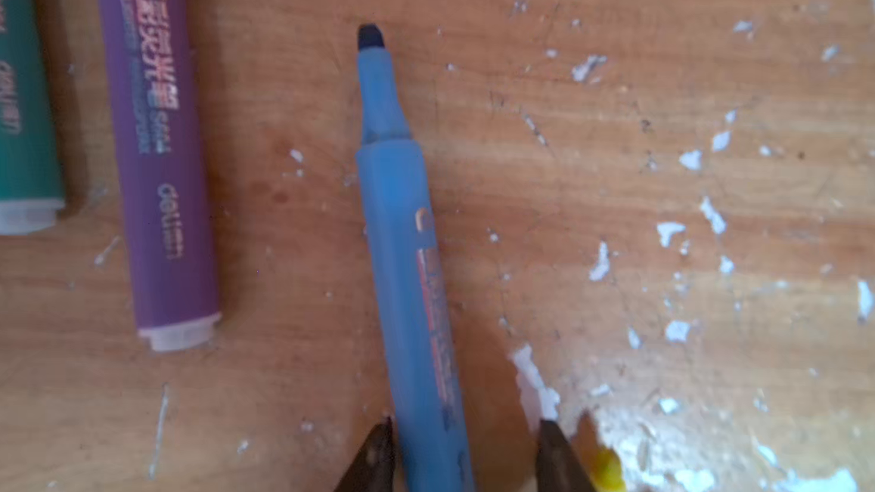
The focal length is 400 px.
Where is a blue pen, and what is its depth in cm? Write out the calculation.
Pixel: (389, 158)
Edges: (380, 312), (446, 302)
Size in pixels = sqrt((446 - 380)^2 + (312 - 302)^2) = 67 px
True size ≈ 1.4 cm
Distance = focal length * true size / size in pixels = 400 * 1.4 / 67 = 8.4 cm
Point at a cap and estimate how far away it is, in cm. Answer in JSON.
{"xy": [174, 337], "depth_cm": 8.6}
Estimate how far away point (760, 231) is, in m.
0.10
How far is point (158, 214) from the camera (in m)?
0.09
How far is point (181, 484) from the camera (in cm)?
10.0
